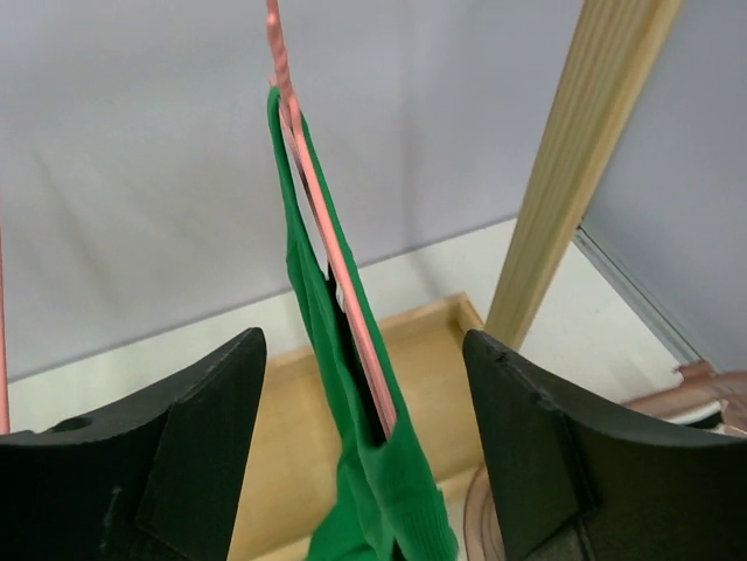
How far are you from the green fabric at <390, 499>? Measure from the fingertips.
about 6.1 centimeters
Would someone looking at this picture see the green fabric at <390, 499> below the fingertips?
yes
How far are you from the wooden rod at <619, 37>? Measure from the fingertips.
about 20.0 centimeters
